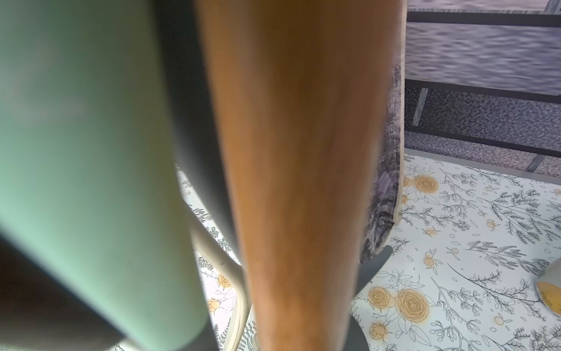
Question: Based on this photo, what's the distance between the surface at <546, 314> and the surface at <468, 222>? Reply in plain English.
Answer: Close to 0.134 m.

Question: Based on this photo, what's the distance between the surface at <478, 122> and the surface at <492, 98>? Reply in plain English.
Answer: Close to 0.043 m.

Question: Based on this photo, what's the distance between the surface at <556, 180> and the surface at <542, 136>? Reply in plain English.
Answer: Close to 0.077 m.

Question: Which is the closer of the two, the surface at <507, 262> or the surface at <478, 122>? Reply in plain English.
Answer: The surface at <507, 262> is closer.

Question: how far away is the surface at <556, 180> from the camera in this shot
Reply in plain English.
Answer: The surface at <556, 180> sits about 0.405 m away.

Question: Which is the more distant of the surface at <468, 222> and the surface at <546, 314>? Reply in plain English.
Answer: Probably the surface at <468, 222>.

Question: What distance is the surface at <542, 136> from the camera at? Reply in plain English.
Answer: That's 0.402 m.

